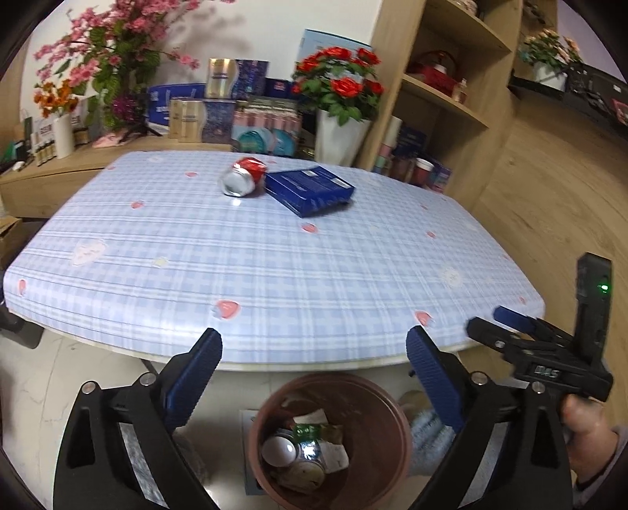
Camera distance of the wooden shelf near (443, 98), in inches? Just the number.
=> 21.9
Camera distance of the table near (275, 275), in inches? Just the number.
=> 12.0
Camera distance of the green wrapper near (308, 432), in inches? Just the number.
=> 17.9
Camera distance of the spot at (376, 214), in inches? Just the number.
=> 20.2
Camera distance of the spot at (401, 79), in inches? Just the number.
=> 20.7
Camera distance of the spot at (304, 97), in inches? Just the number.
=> 25.1
